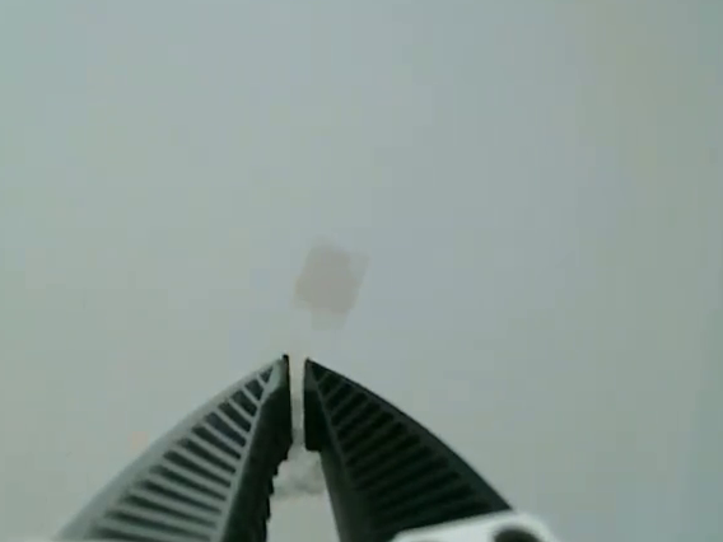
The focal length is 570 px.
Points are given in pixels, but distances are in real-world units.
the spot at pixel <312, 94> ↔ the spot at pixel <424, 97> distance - 84mm
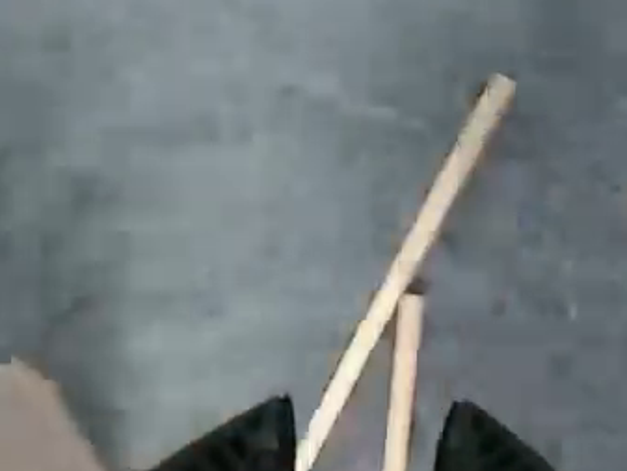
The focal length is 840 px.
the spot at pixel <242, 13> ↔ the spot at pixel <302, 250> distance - 66mm
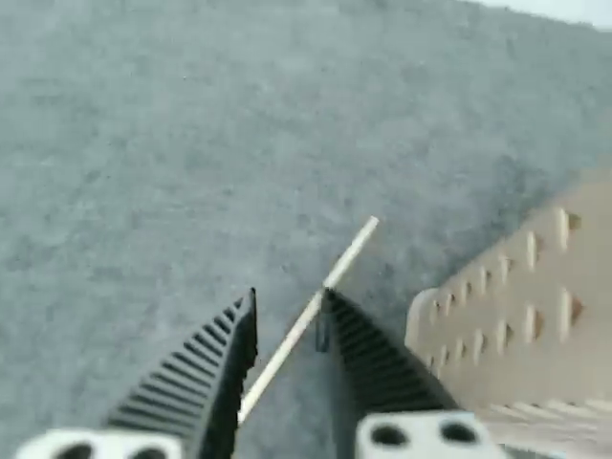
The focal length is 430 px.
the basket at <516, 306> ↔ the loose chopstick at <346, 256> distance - 117mm
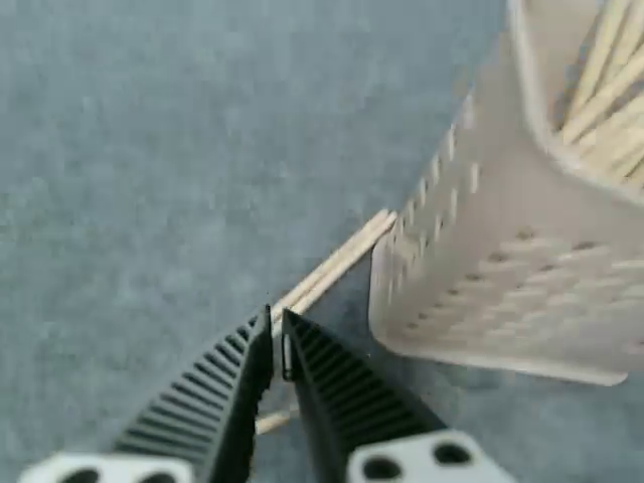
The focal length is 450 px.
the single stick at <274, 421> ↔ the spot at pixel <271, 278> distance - 71mm
